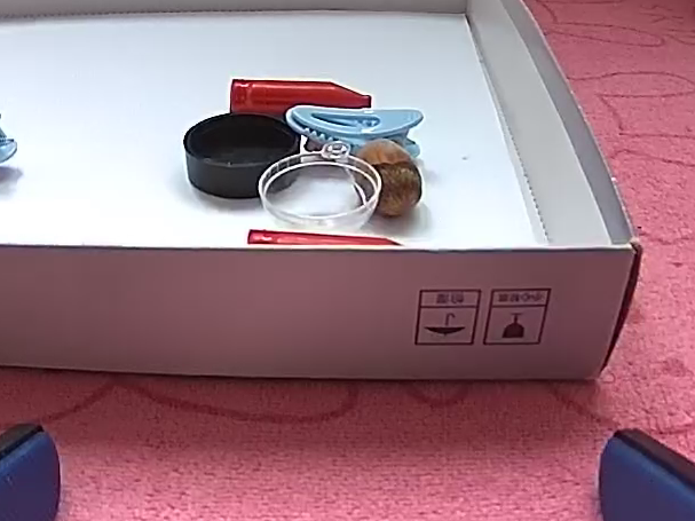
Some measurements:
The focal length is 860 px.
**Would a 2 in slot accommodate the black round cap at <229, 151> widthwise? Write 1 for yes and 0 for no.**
1

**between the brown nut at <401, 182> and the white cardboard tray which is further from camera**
the brown nut

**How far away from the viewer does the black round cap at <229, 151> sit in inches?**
9.3 in

